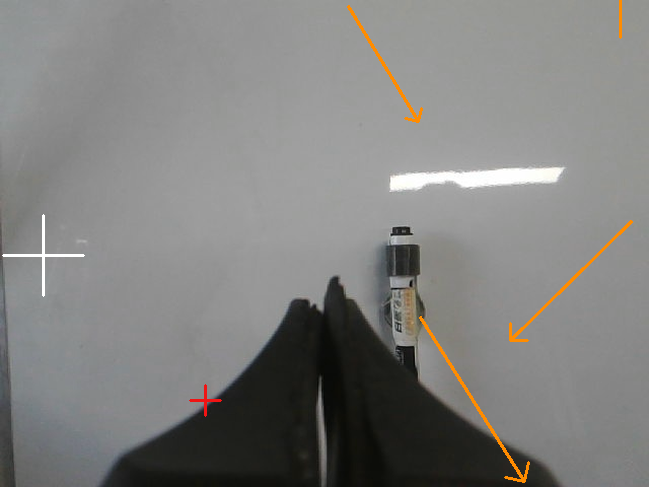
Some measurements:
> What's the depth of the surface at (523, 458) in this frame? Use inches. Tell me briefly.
The surface at (523, 458) sits 2.4 inches from the camera.
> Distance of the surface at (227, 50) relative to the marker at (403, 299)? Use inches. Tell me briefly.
Between the marker at (403, 299) and the surface at (227, 50), the distance is 9.0 inches.
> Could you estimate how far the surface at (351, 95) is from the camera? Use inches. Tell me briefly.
In camera coordinates, the surface at (351, 95) has a depth of 14.8 inches.
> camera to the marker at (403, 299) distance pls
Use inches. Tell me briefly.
From where the picture was taken, the marker at (403, 299) is about 13.3 inches away.
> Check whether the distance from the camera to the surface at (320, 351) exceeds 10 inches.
No
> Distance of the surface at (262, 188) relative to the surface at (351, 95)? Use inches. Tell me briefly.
The distance separating the surface at (351, 95) and the surface at (262, 188) is roughly 3.8 inches.
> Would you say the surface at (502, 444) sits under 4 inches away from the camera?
Yes
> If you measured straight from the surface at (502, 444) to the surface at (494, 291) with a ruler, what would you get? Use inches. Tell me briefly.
The surface at (494, 291) lies at a distance from the surface at (502, 444) of about 12.5 inches.
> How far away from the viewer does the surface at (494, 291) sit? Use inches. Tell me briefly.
The depth of the surface at (494, 291) is 14.4 inches.
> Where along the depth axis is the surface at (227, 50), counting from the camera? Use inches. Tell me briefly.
The surface at (227, 50) lies at roughly 15.0 inches from the camera.
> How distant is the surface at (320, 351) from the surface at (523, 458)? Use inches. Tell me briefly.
The surface at (320, 351) lies at a distance from the surface at (523, 458) of about 2.2 inches.
